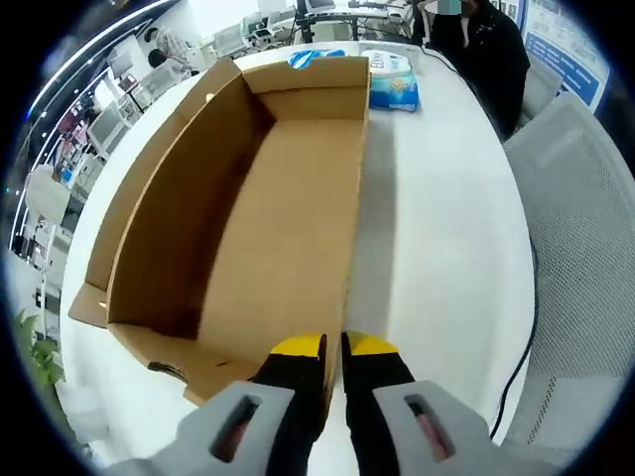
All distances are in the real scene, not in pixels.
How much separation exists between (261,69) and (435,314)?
30.2 cm

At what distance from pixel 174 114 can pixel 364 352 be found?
1.256 ft

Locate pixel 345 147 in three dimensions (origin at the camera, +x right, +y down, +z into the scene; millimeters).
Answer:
(17, -102, 212)

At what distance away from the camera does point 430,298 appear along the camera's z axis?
0.15 metres

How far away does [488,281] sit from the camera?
14.5 centimetres

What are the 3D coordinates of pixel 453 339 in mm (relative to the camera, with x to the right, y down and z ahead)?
(98, 78, 132)

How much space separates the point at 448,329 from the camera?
136 mm

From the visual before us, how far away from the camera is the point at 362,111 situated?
215 mm

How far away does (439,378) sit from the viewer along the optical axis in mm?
122

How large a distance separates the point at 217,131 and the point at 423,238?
226mm

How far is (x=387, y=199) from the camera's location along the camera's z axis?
186 mm

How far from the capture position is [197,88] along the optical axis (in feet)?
0.63

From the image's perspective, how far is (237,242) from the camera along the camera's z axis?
18.2 centimetres

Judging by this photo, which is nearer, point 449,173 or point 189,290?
point 189,290

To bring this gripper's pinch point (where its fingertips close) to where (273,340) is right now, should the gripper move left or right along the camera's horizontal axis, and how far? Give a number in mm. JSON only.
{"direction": "left", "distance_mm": 42}

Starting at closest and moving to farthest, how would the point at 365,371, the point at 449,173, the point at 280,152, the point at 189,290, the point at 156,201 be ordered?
the point at 365,371 < the point at 156,201 < the point at 189,290 < the point at 449,173 < the point at 280,152

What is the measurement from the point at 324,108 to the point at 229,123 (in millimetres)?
115

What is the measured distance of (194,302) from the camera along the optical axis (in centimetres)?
16.4

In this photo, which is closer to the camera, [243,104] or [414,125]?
[243,104]

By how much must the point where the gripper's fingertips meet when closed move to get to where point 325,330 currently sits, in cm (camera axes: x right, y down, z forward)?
(-0.1, 1.6, 2.2)

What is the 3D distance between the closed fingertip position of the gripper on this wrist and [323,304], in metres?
0.03

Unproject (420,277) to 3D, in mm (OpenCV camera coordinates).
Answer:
(72, 29, 156)

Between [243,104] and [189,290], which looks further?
[243,104]

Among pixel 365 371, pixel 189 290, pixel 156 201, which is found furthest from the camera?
pixel 189 290

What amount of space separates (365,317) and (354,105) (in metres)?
0.23

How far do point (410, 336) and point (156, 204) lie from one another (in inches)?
8.78

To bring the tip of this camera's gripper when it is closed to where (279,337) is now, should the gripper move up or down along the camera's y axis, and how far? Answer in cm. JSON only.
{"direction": "down", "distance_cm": 2.4}
